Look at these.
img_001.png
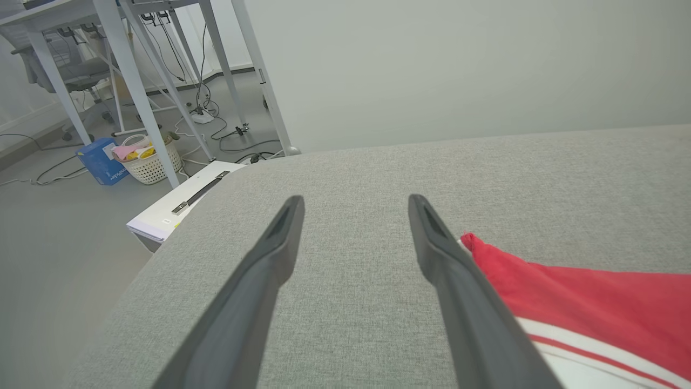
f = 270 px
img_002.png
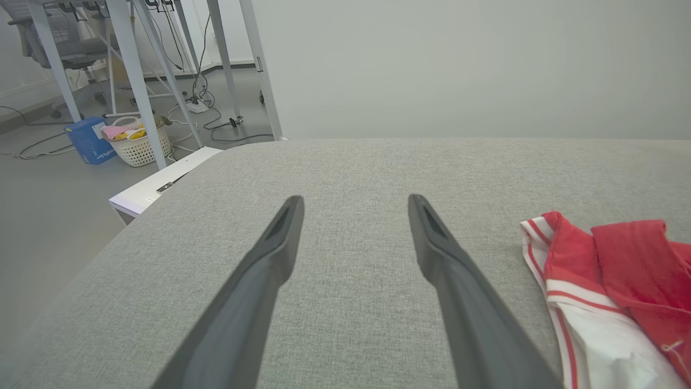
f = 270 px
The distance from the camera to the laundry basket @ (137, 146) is 1.199 meters.
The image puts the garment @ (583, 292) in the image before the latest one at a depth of 0.186 meters.
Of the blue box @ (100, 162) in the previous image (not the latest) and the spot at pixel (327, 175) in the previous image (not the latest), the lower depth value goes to the spot at pixel (327, 175) in the previous image (not the latest).
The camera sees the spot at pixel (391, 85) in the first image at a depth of 0.588 meters.
